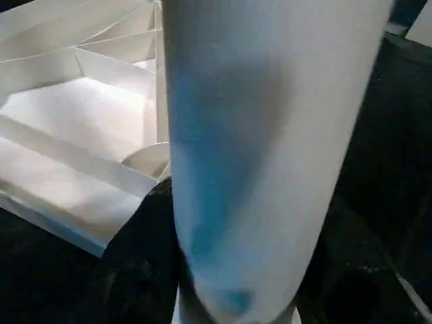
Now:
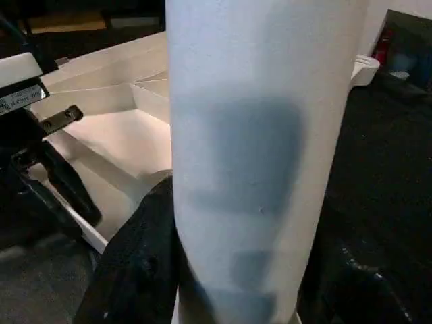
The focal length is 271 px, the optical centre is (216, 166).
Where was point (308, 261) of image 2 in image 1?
on the gripper
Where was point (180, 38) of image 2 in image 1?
moved
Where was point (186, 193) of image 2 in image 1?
moved
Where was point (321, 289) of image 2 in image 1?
on the gripper
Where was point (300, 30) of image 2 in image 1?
out of view
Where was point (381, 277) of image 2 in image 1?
on the gripper
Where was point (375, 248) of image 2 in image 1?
on the gripper
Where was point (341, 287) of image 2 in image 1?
on the gripper
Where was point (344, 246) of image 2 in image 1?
on the gripper
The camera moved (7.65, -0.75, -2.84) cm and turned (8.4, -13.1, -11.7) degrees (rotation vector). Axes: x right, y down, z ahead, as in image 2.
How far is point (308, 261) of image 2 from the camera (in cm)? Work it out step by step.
In image 1: it moves with the camera, so can't triangulate
Depth ≈ 7.9 cm
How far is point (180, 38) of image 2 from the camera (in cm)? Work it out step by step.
In image 1: it moved, so can't triangulate
Depth ≈ 5.7 cm
